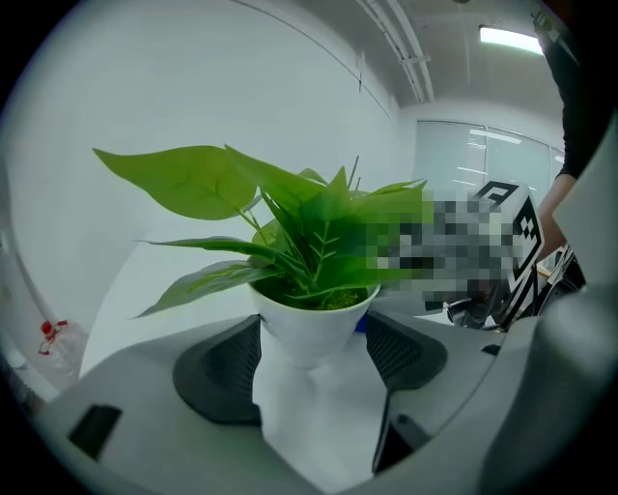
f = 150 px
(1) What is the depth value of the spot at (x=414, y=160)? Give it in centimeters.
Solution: About 165.3cm
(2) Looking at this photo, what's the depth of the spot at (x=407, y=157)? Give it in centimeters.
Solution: About 169.6cm
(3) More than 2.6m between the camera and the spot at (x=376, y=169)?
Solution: No
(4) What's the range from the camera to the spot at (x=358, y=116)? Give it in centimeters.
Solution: About 102.4cm
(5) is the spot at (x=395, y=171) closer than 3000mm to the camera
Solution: Yes
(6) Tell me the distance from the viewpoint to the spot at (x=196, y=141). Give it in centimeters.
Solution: About 44.3cm
